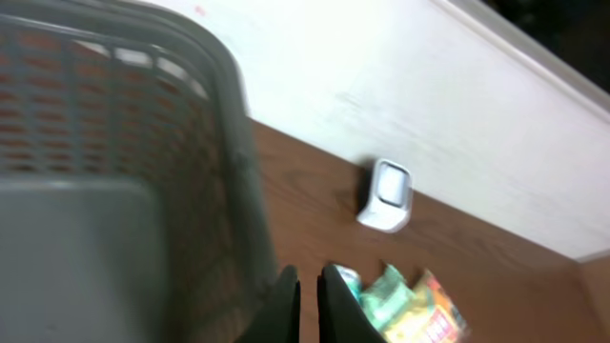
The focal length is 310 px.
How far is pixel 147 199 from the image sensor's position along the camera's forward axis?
1.174 ft

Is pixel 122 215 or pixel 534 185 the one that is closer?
pixel 122 215

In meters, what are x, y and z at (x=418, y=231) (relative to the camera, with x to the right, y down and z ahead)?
(0.254, 0.134, 0.704)

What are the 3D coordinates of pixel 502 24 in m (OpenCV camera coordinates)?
(0.309, -0.234, 0.484)

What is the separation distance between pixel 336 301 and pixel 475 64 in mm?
547

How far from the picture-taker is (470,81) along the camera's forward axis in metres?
0.53

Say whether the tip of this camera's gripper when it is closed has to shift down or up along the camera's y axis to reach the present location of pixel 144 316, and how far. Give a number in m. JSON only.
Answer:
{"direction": "down", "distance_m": 0.114}

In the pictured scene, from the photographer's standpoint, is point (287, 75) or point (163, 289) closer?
point (163, 289)

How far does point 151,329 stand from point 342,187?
440 millimetres

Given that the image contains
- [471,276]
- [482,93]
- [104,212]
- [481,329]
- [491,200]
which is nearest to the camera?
[104,212]

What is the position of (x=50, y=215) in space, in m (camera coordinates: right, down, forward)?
(-0.265, 0.045, 0.316)

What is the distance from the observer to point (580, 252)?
939 mm

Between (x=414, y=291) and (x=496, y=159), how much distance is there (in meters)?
0.34

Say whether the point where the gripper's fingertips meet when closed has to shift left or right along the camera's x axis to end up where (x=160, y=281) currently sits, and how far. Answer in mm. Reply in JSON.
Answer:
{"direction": "left", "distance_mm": 157}

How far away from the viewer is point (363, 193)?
26.82 inches

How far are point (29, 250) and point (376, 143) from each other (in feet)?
1.87

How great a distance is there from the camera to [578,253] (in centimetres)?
94.1

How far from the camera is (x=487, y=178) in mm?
711

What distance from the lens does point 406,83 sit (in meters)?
0.54

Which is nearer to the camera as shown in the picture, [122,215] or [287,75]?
[122,215]

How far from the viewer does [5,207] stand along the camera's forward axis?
11.96 inches

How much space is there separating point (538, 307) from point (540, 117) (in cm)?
50.9

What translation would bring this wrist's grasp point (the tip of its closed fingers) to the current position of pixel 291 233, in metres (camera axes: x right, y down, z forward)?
(-0.028, 0.075, 0.449)

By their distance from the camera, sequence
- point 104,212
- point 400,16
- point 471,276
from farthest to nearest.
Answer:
1. point 471,276
2. point 400,16
3. point 104,212

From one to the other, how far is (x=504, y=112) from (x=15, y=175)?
718 millimetres

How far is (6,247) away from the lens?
0.29 meters

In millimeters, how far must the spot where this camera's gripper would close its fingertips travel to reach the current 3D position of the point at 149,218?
313
